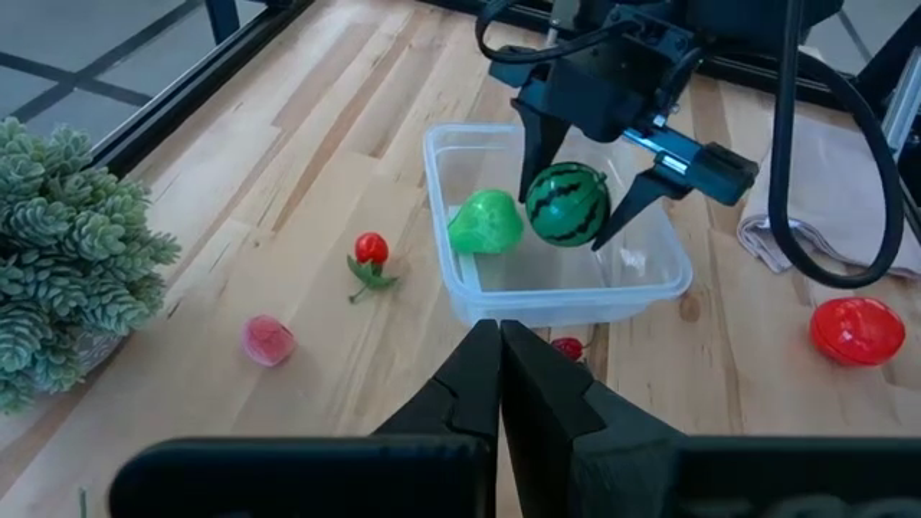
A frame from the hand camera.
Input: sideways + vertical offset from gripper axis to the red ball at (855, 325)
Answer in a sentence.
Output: It's 0.282 m right and 0.106 m down in the gripper's frame.
